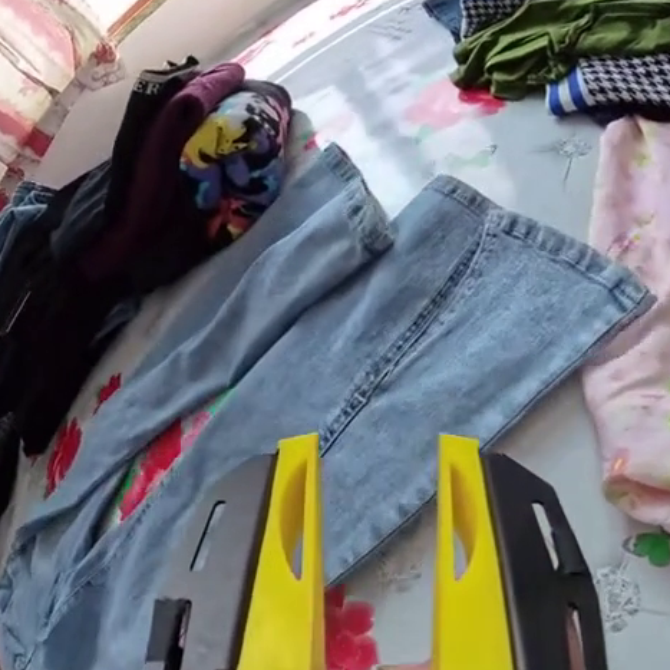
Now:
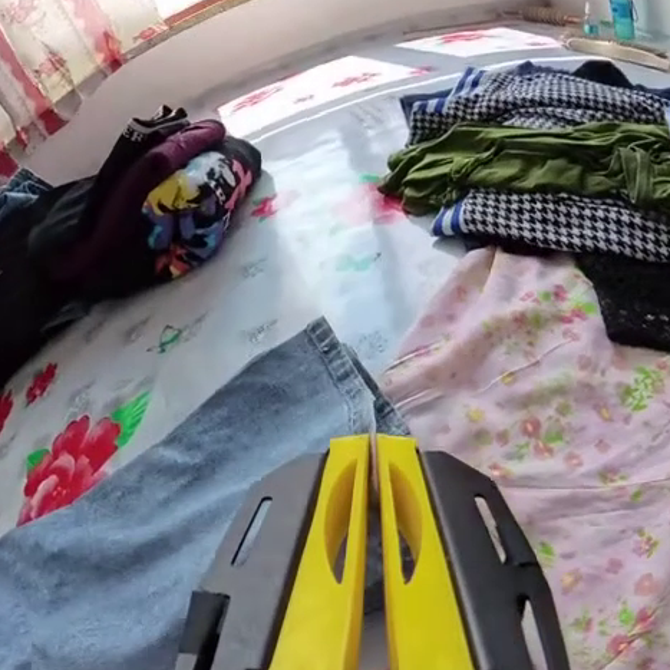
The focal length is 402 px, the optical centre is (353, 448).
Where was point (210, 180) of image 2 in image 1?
[252, 114]
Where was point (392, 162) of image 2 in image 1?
[460, 55]
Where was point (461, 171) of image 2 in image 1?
[564, 41]
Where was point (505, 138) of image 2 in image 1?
[596, 3]
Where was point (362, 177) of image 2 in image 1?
[422, 80]
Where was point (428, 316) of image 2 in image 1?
[608, 196]
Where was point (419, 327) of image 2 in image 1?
[603, 211]
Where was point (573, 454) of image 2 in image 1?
out of view
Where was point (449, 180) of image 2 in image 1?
[550, 53]
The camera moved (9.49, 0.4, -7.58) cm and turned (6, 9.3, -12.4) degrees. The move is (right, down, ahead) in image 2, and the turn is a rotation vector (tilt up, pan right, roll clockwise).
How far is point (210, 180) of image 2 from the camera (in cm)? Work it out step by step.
Same point in image 1: (252, 114)
Lens distortion: too large to triangulate
Depth ≈ 42.4 cm
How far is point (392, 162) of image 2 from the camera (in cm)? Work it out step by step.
Same point in image 1: (460, 55)
Lens distortion: too large to triangulate
Depth ≈ 43.4 cm
